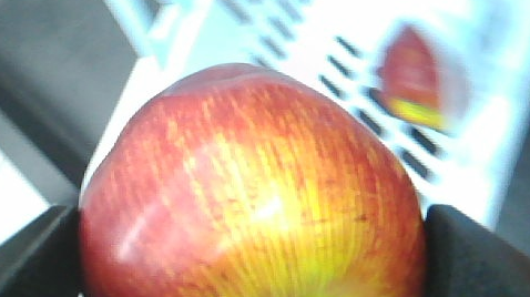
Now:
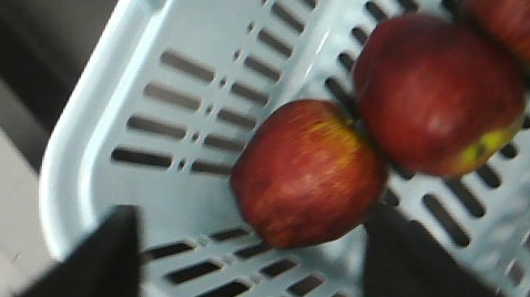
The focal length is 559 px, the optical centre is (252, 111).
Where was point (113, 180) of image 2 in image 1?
hidden
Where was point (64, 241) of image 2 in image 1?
hidden
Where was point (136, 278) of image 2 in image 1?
on the gripper
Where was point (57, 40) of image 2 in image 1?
[74, 119]
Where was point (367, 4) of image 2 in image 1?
[319, 77]
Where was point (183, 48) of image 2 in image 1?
hidden
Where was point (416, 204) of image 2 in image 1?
hidden
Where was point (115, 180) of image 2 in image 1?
hidden
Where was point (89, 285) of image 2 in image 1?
on the gripper
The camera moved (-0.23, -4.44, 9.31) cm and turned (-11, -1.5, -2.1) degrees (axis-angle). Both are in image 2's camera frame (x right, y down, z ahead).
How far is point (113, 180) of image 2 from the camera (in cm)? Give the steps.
Same point in image 1: hidden, so can't triangulate
Estimated depth ≈ 23.6 cm
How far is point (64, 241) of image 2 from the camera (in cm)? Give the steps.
Same point in image 1: hidden, so can't triangulate
Estimated depth ≈ 21.6 cm
